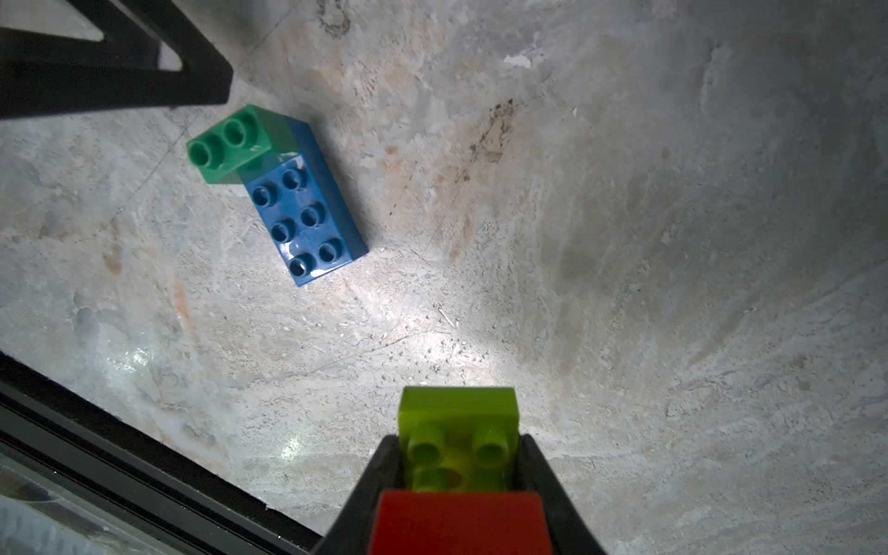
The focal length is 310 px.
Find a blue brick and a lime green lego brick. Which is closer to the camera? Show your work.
Blue brick: at (294, 193), depth ≈ 13.6 cm
Lime green lego brick: at (245, 145), depth ≈ 11.1 cm
Depths: 11.1 < 13.6
Answer: lime green lego brick
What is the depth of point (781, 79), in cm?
12.7
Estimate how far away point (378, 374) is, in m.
0.18
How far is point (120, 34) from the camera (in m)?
0.12
